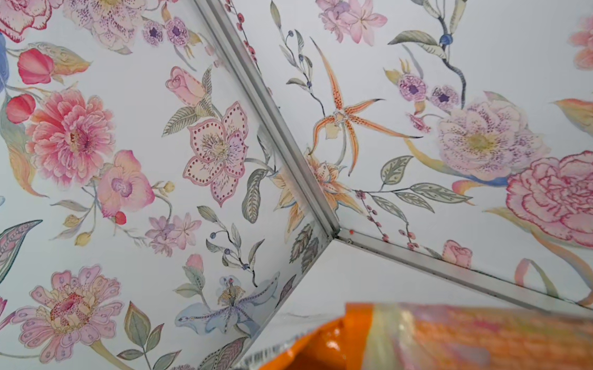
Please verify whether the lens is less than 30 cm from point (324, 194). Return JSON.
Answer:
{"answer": false}
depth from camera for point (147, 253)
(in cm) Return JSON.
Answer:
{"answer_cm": 58.2}
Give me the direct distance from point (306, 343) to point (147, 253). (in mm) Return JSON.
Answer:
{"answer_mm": 564}
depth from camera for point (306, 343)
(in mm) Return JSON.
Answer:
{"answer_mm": 89}
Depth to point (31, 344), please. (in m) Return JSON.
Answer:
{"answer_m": 0.481}
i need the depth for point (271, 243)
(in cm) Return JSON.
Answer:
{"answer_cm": 75.9}
